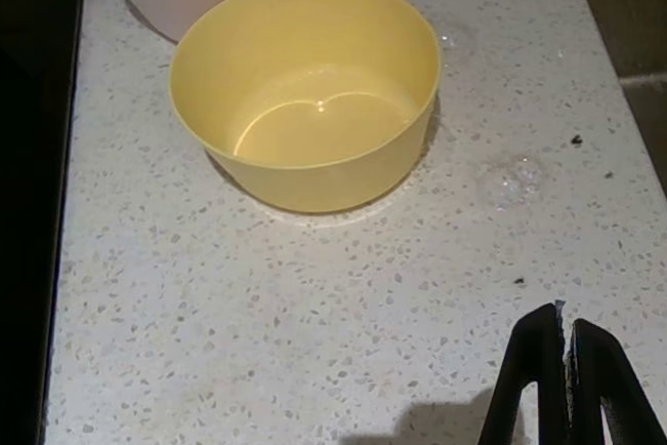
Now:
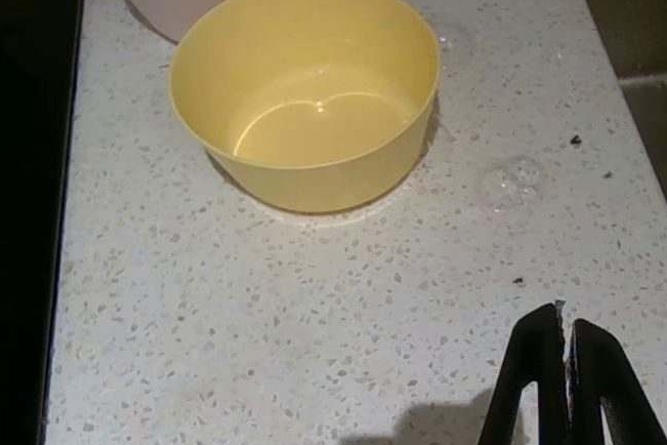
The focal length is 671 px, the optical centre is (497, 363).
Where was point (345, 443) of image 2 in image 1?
[345, 444]
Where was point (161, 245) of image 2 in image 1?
[161, 245]
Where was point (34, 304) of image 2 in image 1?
[33, 304]
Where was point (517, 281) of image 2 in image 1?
[518, 281]
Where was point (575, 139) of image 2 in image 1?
[576, 139]
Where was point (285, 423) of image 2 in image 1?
[285, 424]
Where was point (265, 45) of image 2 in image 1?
[265, 45]
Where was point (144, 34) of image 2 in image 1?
[144, 33]
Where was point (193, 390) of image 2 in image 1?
[192, 390]
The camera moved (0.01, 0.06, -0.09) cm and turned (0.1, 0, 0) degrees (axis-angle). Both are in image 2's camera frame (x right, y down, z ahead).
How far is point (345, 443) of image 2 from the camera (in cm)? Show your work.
In image 1: (345, 444)
Lens distortion: small
Without the rotation = (345, 444) rotated by (-0.1, 0, 0) degrees = (345, 445)
Parallax in y = 445 − 443 = 2 px, too small to triangulate
Depth ≈ 27.3 cm
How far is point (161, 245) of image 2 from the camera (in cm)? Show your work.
In image 1: (161, 245)
Lens distortion: small
Without the rotation = (161, 245) rotated by (-0.1, 0, 0) degrees = (161, 246)
Parallax in y = 246 − 245 = 1 px, too small to triangulate
Depth ≈ 31.3 cm
